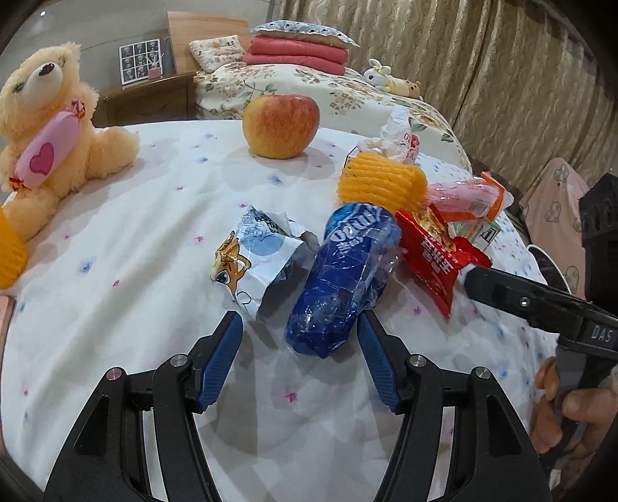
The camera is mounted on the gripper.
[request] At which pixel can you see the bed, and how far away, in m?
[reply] <135, 239>, 0.155m
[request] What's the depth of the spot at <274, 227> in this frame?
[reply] 0.134m
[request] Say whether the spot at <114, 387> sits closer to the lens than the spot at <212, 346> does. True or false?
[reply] true
